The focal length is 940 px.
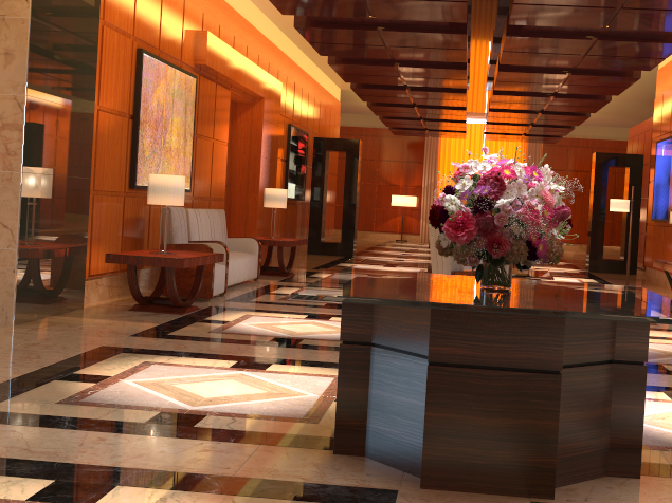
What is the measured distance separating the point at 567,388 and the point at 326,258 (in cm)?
1518

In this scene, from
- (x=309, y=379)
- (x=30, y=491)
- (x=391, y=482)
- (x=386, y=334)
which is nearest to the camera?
(x=30, y=491)

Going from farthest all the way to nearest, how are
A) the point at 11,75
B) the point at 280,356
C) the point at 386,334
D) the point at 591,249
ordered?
the point at 591,249, the point at 11,75, the point at 280,356, the point at 386,334

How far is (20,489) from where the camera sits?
11.4ft

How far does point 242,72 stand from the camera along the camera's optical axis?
1358 centimetres

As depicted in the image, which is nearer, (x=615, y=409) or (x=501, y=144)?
(x=615, y=409)

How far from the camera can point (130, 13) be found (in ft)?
31.2

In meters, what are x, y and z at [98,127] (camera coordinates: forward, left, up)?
(8.92, 2.22, 1.17)

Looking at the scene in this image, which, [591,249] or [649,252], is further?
[591,249]

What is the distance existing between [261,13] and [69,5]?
303 inches

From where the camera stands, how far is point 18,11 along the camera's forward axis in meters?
7.33

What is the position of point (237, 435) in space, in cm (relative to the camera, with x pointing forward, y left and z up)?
(437, 45, -85)

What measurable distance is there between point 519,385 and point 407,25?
8.57m

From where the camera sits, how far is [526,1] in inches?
371

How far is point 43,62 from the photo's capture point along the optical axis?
24.9 feet

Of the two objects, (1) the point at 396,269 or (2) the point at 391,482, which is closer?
(2) the point at 391,482

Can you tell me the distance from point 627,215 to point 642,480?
628 inches

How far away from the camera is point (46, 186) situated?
25.6 feet

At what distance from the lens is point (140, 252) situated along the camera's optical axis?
8.95m

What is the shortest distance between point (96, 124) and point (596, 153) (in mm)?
12746

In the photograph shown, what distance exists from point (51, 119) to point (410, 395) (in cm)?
501

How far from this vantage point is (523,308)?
346 centimetres

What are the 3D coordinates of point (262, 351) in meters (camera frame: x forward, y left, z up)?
(6.83, 0.52, -0.72)
